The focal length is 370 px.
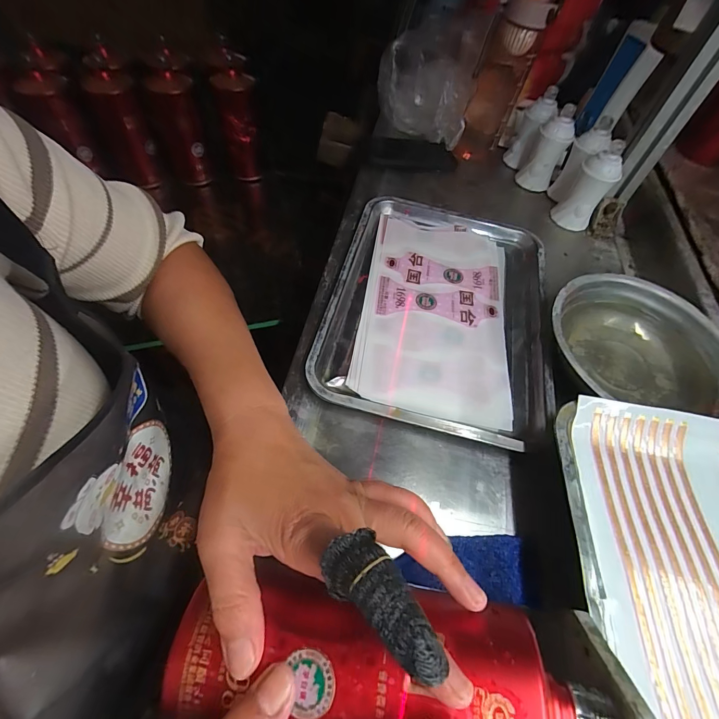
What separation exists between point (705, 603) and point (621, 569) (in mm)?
61

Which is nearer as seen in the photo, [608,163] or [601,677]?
[601,677]

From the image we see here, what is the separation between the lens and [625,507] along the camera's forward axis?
0.981 ft

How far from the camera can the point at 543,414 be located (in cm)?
37.7

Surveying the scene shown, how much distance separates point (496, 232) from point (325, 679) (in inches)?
21.40

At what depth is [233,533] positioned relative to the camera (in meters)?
0.185

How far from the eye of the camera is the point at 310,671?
0.168 metres

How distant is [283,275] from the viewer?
2.216 ft

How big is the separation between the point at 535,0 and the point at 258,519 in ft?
2.509

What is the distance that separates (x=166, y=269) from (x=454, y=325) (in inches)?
12.18

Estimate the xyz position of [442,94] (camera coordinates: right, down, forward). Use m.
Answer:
(0.144, -0.460, 0.638)

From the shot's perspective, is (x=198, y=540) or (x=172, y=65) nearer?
(x=198, y=540)

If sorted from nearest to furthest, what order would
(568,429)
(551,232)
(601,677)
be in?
(601,677), (568,429), (551,232)

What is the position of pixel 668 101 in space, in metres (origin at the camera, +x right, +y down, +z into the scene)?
(0.389, -0.325, 0.464)

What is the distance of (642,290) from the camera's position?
445 millimetres

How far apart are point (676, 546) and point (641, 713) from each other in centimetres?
17.2

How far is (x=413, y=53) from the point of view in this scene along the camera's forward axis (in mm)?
677

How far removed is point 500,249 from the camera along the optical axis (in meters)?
0.530

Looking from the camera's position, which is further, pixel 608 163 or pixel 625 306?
pixel 608 163

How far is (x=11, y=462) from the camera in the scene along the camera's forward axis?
6.91 inches

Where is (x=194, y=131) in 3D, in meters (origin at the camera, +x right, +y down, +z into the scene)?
(-0.329, -0.453, 0.732)

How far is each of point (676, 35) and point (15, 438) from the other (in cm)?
77.6

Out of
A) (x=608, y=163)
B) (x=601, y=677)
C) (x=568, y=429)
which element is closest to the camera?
(x=601, y=677)
